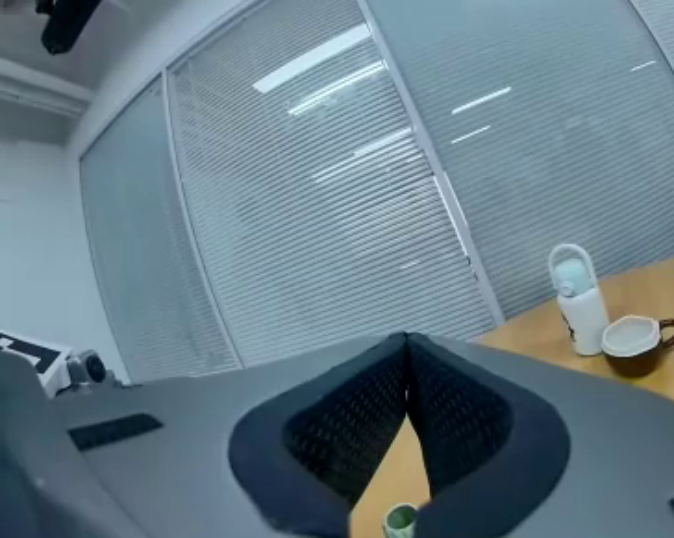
Q: Figure out whether the spot at (541, 171) or the cup at (634, 339) is nearer the camera. If it isn't there, say 'skip'.
A: cup at (634, 339)
Q: How far is the white vessel at (574, 296) from the spot at (574, 350), in centimetres? Leave out the unit. If it isn't there, say 'skip'.
A: 12.6
